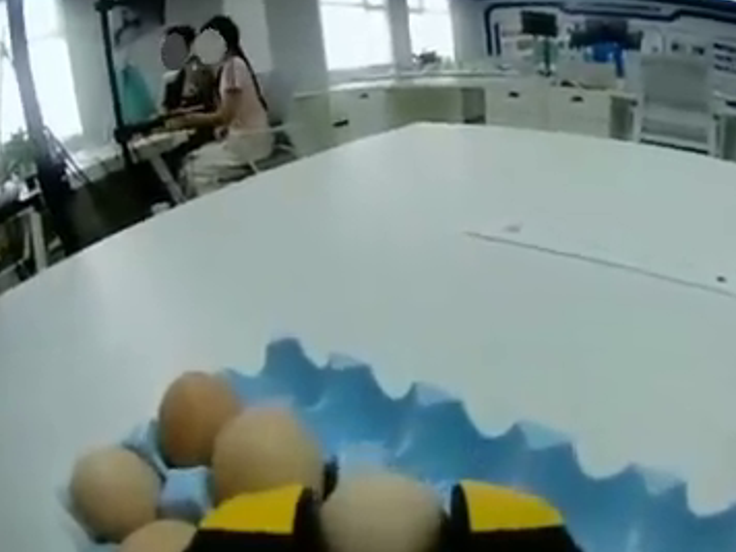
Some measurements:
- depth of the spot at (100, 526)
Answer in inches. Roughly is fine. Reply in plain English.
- Looking through the camera, the spot at (100, 526) is about 4 inches away.
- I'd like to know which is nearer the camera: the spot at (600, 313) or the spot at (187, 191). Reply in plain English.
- When the spot at (600, 313) and the spot at (187, 191) are compared by distance to the camera, the closer is the spot at (600, 313).
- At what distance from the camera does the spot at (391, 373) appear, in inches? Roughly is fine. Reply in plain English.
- In camera coordinates, the spot at (391, 373) has a depth of 9 inches.
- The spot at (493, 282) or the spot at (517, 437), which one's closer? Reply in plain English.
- Checking the spot at (517, 437) against the spot at (493, 282), the one with less depth is the spot at (517, 437).
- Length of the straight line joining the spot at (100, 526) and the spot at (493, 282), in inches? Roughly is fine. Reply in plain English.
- A straight line from the spot at (100, 526) to the spot at (493, 282) would be 11 inches long.
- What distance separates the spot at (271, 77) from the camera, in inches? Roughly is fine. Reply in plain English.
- The picture puts the spot at (271, 77) at a depth of 147 inches.
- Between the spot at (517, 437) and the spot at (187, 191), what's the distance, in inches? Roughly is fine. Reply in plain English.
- From the spot at (517, 437) to the spot at (187, 191) it is 86 inches.
